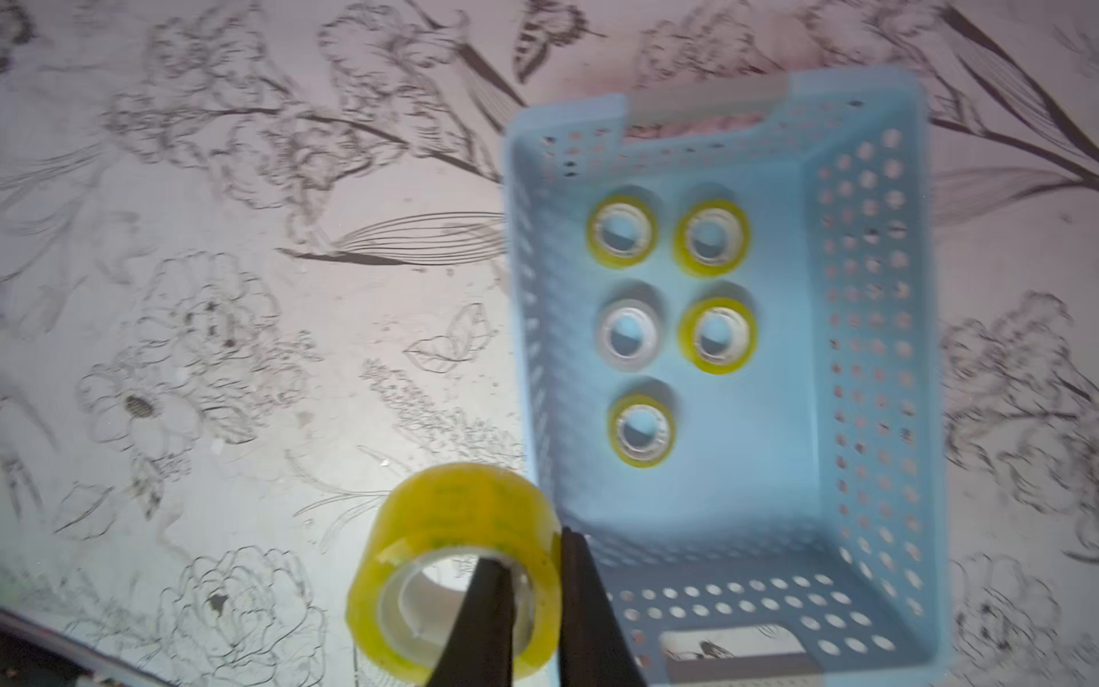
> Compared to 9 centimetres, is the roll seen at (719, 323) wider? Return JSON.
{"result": false}
